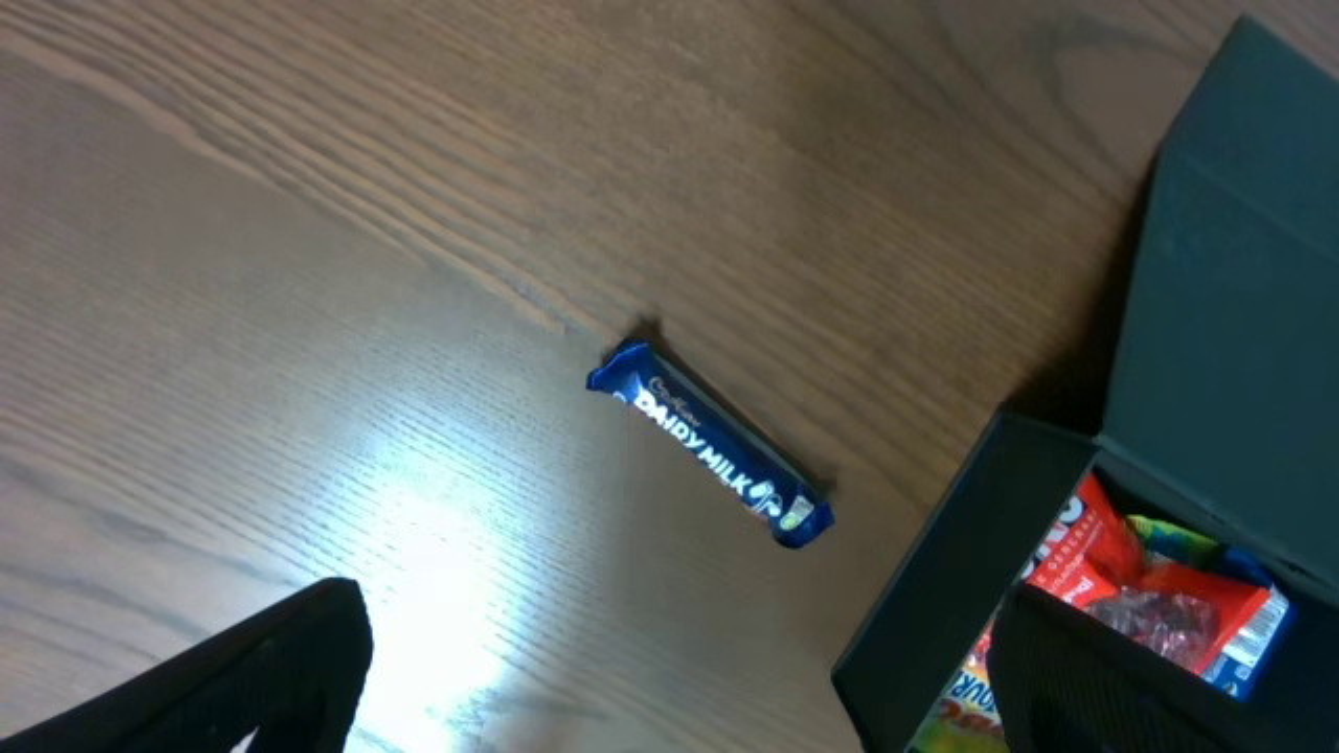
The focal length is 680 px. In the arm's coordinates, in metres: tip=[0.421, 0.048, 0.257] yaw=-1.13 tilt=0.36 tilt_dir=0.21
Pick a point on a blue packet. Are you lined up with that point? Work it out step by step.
Blue packet: pixel (639, 377)
Going straight down, the gripper lands at: (629, 393)
Error right in the image ~ 0.005 m
Error up in the image ~ 0.008 m
Image right, in the arm's axes = (cos(yaw), sin(yaw)) = (cos(-1.13), sin(-1.13)) = (0.427, -0.904)
Image up, in the arm's axes = (-sin(yaw), cos(yaw)) = (0.904, 0.427)
Move = error right * image right + error up * image up = 0.005 * (0.427, -0.904) + 0.008 * (0.904, 0.427) = (0.009, -0.001) m
Goal = tip + move = (0.421, 0.048) + (0.009, -0.001) = (0.430, 0.047) m
Length of the move = sqrt(0.009**2 + (-0.001)**2) = 0.009 m
Lined up (within 0.02 m)? 0.009 < 0.02, so yes
